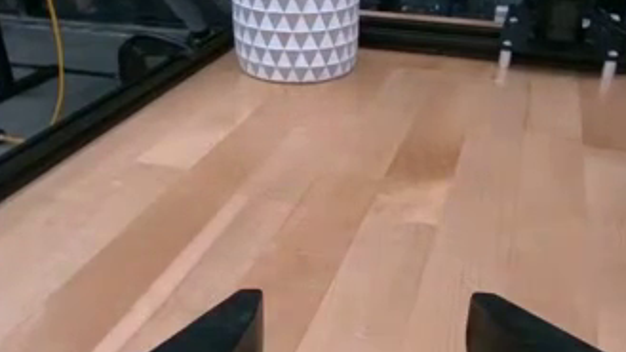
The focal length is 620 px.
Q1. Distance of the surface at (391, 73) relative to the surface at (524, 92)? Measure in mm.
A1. approximately 139 mm

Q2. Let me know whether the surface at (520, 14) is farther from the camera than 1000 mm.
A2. no

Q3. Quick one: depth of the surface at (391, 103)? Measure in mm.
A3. approximately 591 mm

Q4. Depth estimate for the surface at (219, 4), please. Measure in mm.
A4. approximately 2110 mm

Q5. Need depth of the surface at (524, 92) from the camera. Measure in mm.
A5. approximately 625 mm

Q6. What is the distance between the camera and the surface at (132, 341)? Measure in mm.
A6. approximately 304 mm

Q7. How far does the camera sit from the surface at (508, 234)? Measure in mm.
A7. approximately 391 mm

